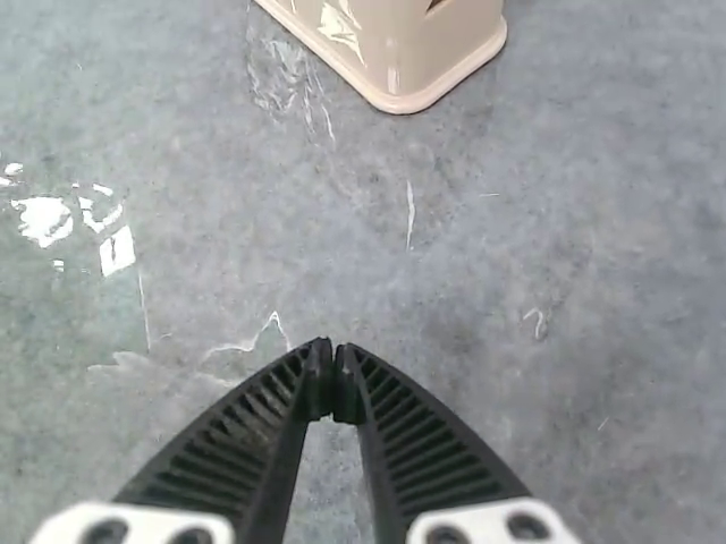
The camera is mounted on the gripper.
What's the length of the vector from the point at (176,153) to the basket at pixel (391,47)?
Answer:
~10.1 cm
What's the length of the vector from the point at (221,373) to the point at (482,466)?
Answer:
~11.8 cm
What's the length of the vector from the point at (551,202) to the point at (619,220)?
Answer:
~2.4 cm
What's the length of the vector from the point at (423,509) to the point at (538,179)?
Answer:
~14.7 cm
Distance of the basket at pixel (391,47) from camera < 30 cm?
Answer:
Yes.
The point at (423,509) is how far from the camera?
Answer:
It's roughly 8.0 cm from the lens.
